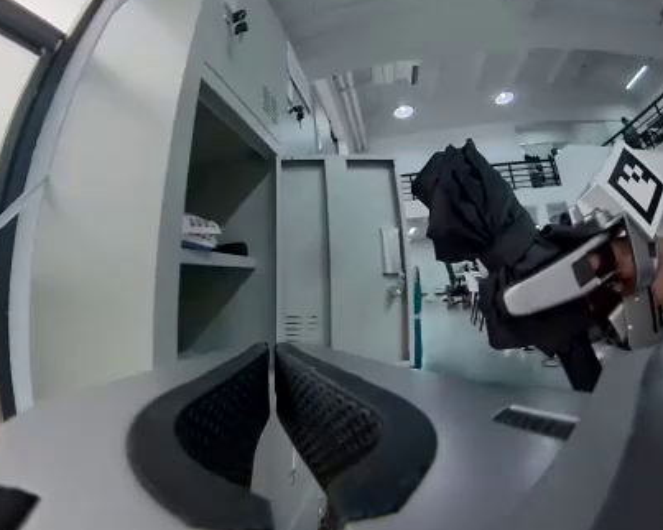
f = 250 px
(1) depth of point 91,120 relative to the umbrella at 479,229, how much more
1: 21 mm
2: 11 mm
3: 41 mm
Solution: 3: 41 mm
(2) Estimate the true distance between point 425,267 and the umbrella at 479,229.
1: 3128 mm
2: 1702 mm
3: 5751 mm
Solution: 3: 5751 mm
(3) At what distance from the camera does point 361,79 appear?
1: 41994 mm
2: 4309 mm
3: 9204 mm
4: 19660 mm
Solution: 2: 4309 mm
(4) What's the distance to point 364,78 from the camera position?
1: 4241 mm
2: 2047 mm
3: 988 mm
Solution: 1: 4241 mm
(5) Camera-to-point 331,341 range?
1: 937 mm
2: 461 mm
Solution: 2: 461 mm
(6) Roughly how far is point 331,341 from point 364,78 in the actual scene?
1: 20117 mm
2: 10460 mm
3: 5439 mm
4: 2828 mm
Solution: 3: 5439 mm
